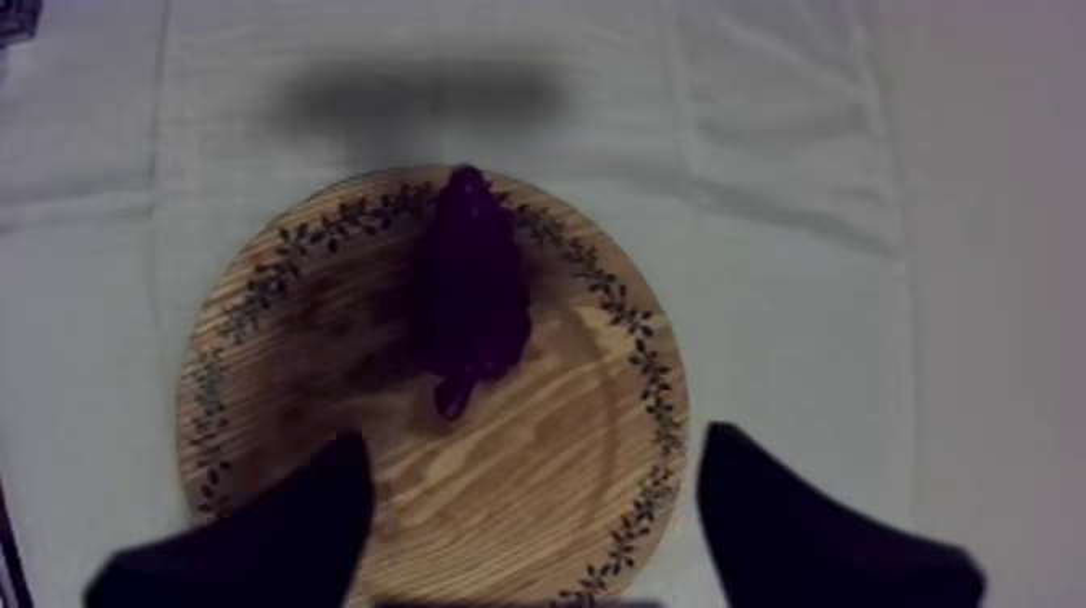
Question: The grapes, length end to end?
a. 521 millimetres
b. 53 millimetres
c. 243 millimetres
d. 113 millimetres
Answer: d

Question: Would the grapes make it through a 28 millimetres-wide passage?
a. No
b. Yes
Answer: a

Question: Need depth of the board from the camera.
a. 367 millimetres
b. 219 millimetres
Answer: a

